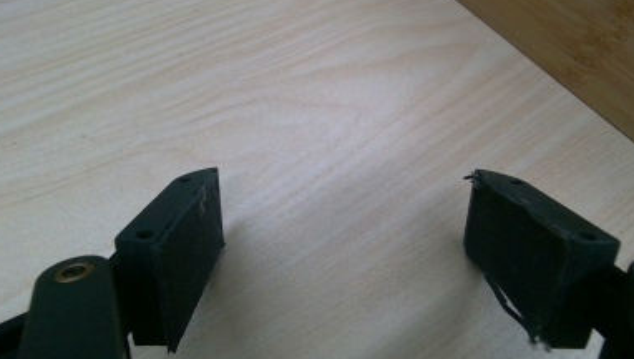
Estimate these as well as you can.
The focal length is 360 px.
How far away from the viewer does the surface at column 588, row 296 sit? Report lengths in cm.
6.2 centimeters.
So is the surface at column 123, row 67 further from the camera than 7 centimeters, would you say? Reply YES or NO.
YES.
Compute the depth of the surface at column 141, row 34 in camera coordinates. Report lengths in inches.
5.8 inches.
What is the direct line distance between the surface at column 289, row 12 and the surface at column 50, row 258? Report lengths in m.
0.125 meters.
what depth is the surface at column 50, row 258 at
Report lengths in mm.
102 millimeters.
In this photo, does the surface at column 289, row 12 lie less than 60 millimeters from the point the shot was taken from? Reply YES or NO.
NO.
